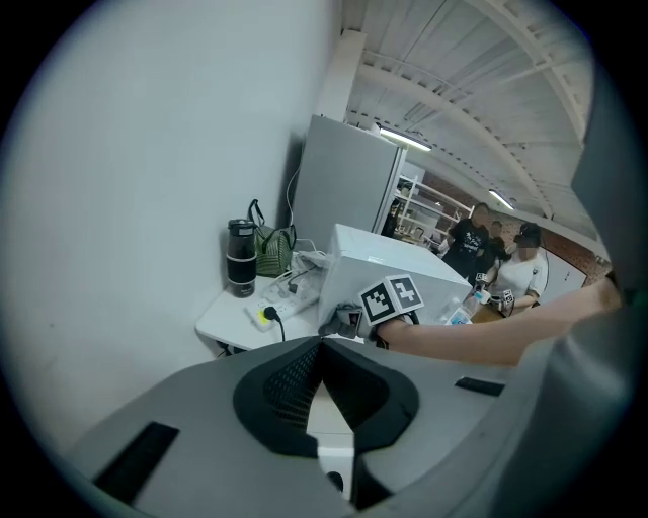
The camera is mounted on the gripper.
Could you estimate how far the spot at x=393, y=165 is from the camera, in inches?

About 29.0 inches.

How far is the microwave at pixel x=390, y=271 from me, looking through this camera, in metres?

Maybe 0.366 metres.

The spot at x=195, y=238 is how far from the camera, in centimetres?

The spot at x=195, y=238 sits about 29.1 centimetres away.

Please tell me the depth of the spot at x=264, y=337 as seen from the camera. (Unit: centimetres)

36.6 centimetres or so.

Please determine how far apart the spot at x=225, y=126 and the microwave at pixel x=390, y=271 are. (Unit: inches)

About 21.4 inches apart.

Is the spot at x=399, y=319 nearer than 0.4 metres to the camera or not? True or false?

True

